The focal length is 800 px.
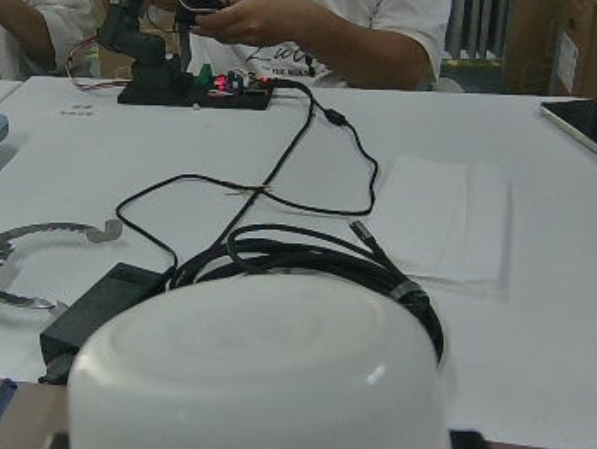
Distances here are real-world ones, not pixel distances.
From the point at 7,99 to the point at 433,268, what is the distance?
642mm

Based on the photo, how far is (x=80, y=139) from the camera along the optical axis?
36.72 inches

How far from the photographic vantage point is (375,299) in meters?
0.136

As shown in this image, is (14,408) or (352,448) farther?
(14,408)

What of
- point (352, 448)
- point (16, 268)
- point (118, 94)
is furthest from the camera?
point (118, 94)

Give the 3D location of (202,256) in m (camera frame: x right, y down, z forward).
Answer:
(-0.082, 0.028, 0.690)

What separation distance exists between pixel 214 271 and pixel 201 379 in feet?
1.863

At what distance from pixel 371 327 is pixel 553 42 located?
292.9 cm

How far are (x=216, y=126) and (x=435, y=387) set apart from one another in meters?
0.858

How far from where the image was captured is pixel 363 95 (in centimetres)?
106.0

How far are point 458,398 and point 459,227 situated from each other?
8.88 inches

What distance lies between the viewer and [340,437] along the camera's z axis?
11.0cm

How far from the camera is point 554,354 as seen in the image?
0.617 meters

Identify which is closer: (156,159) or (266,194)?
(266,194)

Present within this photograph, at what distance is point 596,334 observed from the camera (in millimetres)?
639

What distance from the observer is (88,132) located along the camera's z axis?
948mm

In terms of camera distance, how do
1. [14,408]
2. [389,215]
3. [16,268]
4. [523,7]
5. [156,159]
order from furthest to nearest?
[523,7] > [156,159] > [389,215] > [16,268] > [14,408]

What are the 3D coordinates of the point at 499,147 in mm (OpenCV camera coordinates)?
(222, -86, 921)

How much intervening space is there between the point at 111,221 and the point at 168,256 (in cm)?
6.6

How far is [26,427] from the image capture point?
0.431 metres

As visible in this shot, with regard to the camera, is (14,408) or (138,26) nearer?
(14,408)

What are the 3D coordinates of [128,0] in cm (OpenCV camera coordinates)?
(-22.6, -29.9, 104.3)

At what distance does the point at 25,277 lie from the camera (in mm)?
683
